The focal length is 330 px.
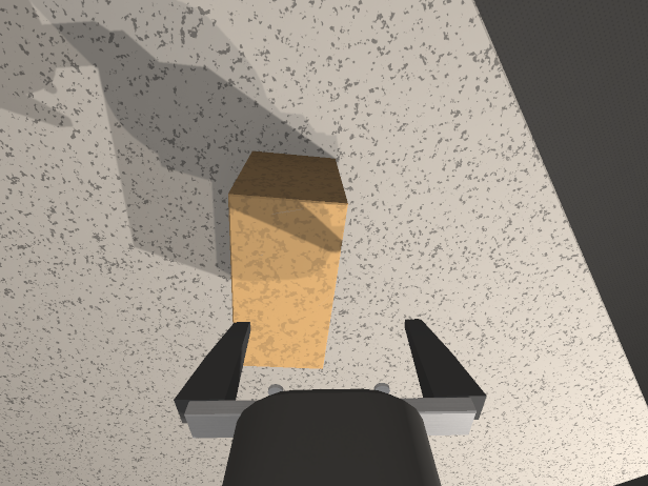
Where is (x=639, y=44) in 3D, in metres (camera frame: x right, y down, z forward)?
(0.830, -0.522, 0.893)

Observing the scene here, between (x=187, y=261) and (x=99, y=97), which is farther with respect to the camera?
(x=187, y=261)

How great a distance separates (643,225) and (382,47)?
143.8cm

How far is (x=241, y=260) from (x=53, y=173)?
0.169 m

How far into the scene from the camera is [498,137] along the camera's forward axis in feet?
0.776

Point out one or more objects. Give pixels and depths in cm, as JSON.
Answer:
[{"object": "box", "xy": [285, 256], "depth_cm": 17.7}]

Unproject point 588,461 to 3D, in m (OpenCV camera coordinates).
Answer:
(0.362, 0.299, 0.459)

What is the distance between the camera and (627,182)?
1085mm

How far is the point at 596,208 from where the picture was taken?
1.127 m

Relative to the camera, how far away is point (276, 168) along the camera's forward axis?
0.202 meters

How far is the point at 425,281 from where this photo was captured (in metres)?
0.296

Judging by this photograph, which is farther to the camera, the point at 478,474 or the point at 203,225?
the point at 478,474

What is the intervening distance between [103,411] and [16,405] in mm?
88

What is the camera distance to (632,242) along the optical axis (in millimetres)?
1200

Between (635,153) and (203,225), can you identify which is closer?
(203,225)

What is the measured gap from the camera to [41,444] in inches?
15.22

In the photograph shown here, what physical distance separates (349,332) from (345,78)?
8.69 inches

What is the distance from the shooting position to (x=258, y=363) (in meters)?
0.216
